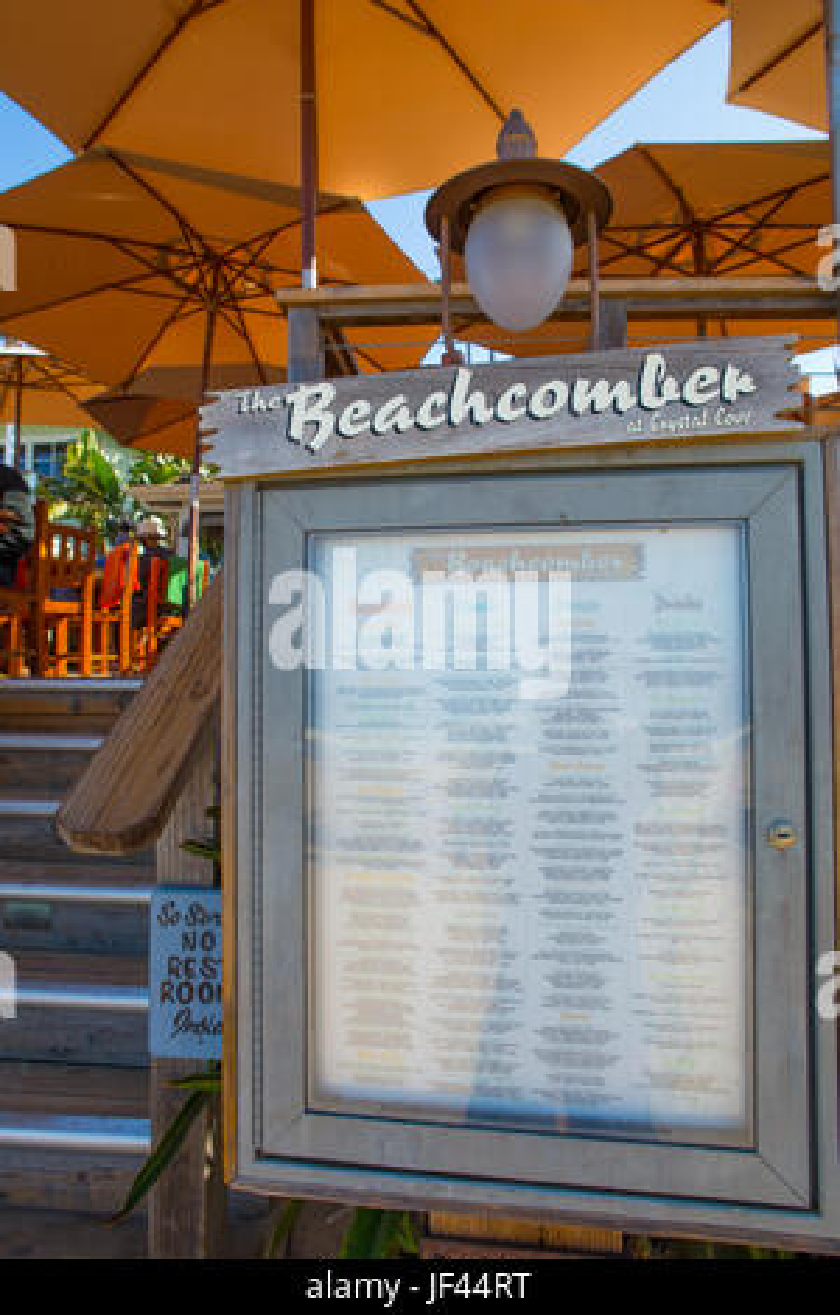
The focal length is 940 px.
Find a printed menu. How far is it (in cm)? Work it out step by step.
Pixel: (533, 826)
Edge pixels: (527, 530), (539, 1128)
Span in pixels = √((539 - 527)² + (1128 - 530)²) = 598 px
True span ≈ 63.5 cm
Distance = focal length × true span / span in pixels = 940 × 63.5 / 598 = 99.8 cm
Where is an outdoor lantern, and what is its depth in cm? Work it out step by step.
Pixel: (519, 228)
Edge pixels: (502, 325), (519, 113)
Span in pixels = √((519 - 502)² + (325 - 113)²) = 213 px
True span ≈ 26.6 cm
Distance = focal length × true span / span in pixels = 940 × 26.6 / 213 = 117.4 cm
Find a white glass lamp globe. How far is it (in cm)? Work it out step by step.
Pixel: (519, 258)
Edge pixels: (516, 331), (522, 191)
Span in pixels = √((522 - 516)² + (331 - 191)²) = 140 px
True span ≈ 17.4 cm
Distance = focal length × true span / span in pixels = 940 × 17.4 / 140 = 116.8 cm
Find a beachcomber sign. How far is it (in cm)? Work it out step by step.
Pixel: (505, 407)
Edge pixels: (208, 435), (791, 379)
Span in pixels = √((791 - 208)² + (435 - 379)²) = 586 px
True span ≈ 60.5 cm
Distance = focal length × true span / span in pixels = 940 × 60.5 / 586 = 97.0 cm
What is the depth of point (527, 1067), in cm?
99.3
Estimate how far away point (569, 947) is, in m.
0.993
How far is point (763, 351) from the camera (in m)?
0.939
